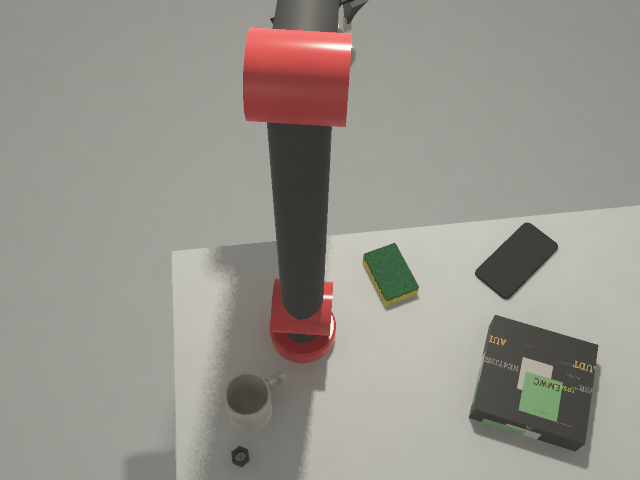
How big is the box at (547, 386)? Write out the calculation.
Actual size ≈ 17.3 cm
Endpoints: (480, 366), (590, 399)
Size in the image = √((590 − 480)² + (399 − 366)²) = 115 px
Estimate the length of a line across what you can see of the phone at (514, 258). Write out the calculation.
Actual size ≈ 7.4 cm
Endpoints: (501, 245), (531, 275)
Size in the image = √((531 − 501)² + (275 − 245)²) = 42 px
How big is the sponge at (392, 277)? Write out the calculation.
Actual size ≈ 10.1 cm
Endpoints: (378, 248), (403, 298)
Size in the image = √((403 − 378)² + (298 − 248)²) = 56 px
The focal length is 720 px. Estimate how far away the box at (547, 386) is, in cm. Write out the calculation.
Distance = focal length × actual size ÷ size in the image = 720 × 17.3 ÷ 115 = 108.3 cm
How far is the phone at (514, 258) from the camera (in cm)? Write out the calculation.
Distance = focal length × actual size ÷ size in the image = 720 × 7.4 ÷ 42 = 126.9 cm
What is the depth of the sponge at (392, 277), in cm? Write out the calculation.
Distance = focal length × actual size ÷ size in the image = 720 × 10.1 ÷ 56 = 129.9 cm
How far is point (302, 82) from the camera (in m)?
0.614
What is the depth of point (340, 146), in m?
2.334
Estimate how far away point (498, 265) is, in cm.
127.3
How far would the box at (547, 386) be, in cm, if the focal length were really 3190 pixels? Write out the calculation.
Distance = focal length × actual size ÷ size in the image = 3190 × 17.3 ÷ 115 = 479.9 cm
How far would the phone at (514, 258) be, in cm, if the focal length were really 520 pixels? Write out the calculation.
Distance = focal length × actual size ÷ size in the image = 520 × 7.4 ÷ 42 = 91.6 cm
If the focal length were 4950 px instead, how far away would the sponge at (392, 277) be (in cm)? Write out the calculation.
Distance = focal length × actual size ÷ size in the image = 4950 × 10.1 ÷ 56 = 892.8 cm
